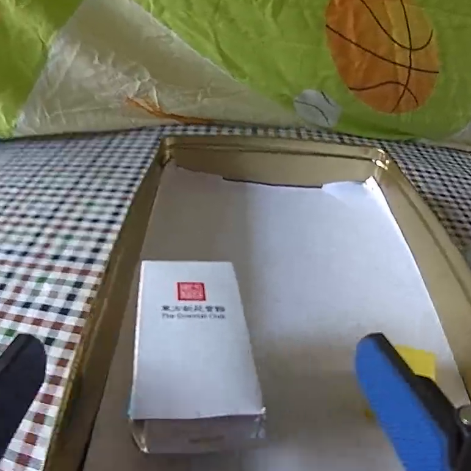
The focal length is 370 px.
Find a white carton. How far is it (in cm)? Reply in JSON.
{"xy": [194, 398], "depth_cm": 10.4}
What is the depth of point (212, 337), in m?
0.125
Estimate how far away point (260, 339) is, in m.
0.195
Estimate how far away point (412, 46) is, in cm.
34.0
